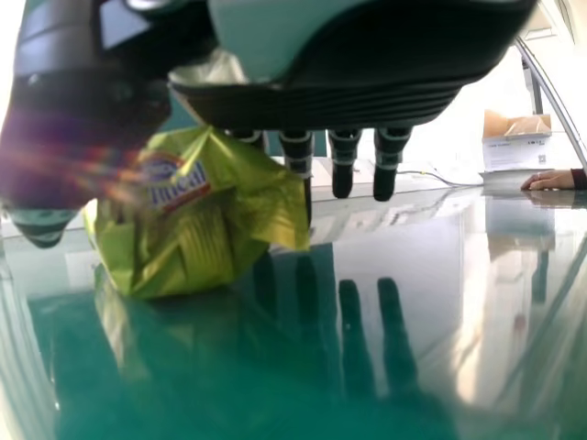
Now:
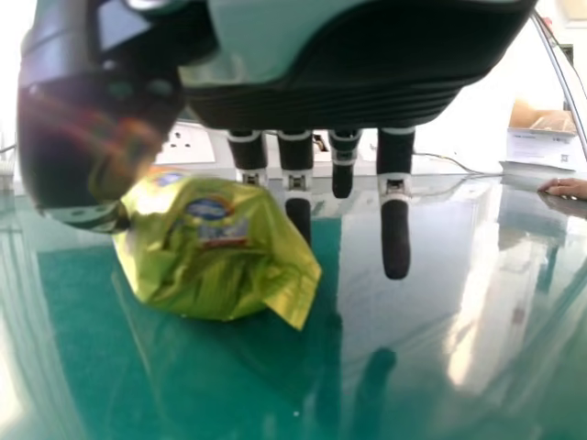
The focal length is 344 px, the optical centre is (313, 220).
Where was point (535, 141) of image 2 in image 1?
[510, 148]
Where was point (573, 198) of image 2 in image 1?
[555, 189]
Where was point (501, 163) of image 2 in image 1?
[480, 174]
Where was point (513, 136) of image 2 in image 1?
[488, 146]
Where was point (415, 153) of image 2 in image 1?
[398, 172]
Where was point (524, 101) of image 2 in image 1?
[495, 111]
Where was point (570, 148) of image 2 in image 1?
[546, 149]
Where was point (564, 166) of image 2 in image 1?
[543, 166]
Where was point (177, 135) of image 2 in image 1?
hidden
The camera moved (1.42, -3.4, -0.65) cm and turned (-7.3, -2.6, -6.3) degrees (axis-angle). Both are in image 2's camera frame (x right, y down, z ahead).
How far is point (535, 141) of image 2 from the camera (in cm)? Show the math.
Same point in image 1: (510, 148)
Lens distortion: too large to triangulate
Estimated depth ≈ 94.5 cm
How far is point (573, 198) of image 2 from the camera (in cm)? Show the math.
Same point in image 1: (555, 189)
Lens distortion: too large to triangulate
Estimated depth ≈ 52.8 cm
